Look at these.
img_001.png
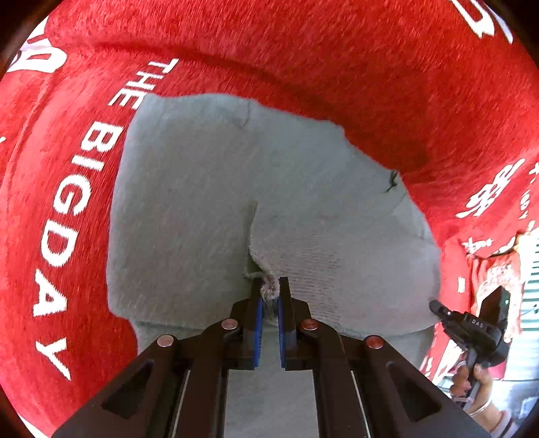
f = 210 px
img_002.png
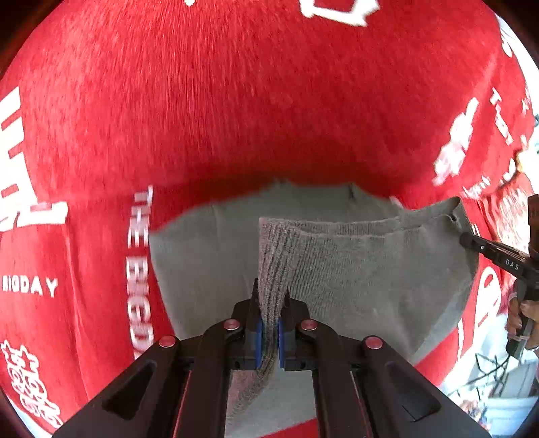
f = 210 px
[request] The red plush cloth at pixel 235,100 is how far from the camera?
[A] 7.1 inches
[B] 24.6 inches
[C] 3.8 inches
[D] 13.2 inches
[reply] [A]
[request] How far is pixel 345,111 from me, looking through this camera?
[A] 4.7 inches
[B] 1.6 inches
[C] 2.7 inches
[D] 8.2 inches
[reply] [D]
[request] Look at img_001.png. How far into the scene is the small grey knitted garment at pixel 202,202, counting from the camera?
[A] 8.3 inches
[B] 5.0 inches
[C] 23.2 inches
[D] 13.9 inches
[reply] [B]
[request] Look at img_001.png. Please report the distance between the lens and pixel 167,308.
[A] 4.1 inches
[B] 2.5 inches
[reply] [A]
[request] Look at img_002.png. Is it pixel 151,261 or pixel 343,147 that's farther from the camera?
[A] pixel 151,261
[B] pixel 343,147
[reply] [B]
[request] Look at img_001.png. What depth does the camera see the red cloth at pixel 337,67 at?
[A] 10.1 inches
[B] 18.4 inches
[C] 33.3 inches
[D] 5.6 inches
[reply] [D]
